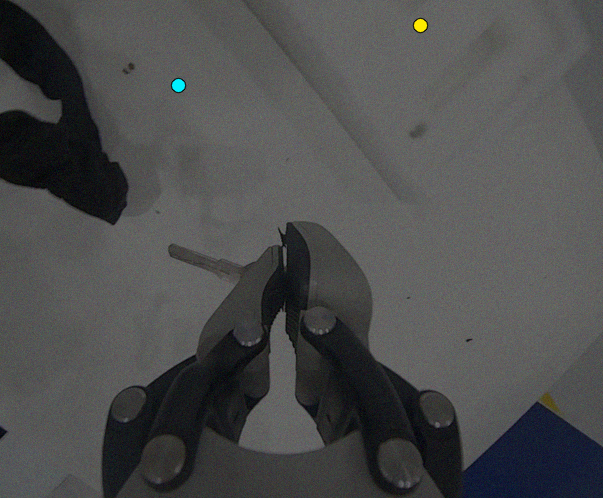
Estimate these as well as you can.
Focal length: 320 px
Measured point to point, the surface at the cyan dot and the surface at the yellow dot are 19.2 cm apart.
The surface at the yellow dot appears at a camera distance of 23.4 cm.
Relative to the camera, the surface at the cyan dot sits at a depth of 23.0 cm.
